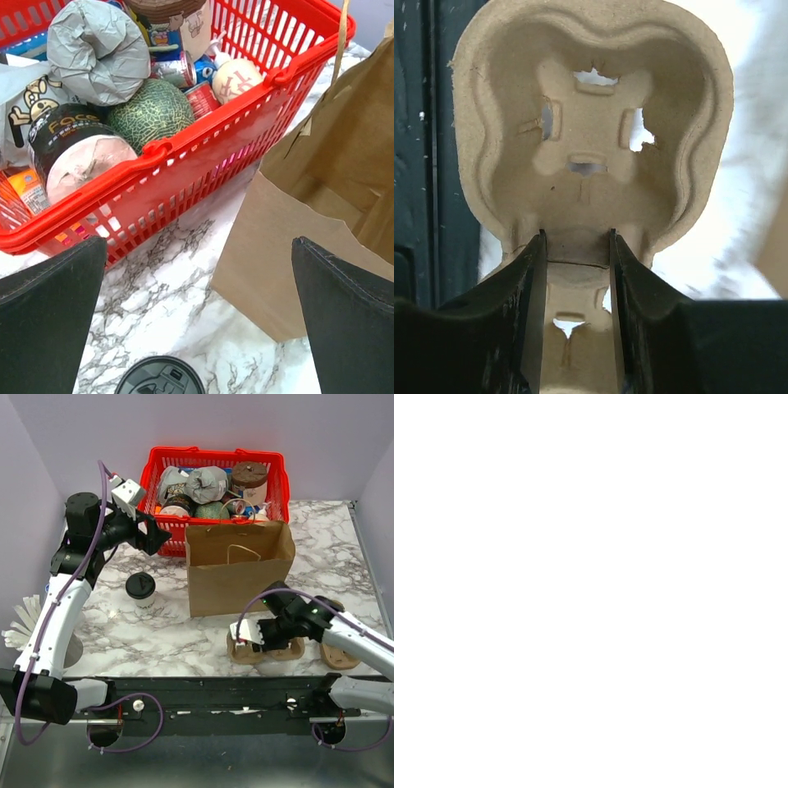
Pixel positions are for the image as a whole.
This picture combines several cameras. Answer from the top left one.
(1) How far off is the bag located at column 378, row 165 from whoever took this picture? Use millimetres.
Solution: About 440 millimetres
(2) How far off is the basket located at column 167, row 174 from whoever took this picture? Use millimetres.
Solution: About 354 millimetres
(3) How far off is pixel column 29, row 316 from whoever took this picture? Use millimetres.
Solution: About 89 millimetres
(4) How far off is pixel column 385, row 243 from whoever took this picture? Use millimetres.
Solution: About 345 millimetres
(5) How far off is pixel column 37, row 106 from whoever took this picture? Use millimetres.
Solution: About 387 millimetres
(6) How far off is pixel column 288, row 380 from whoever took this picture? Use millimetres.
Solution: About 415 millimetres
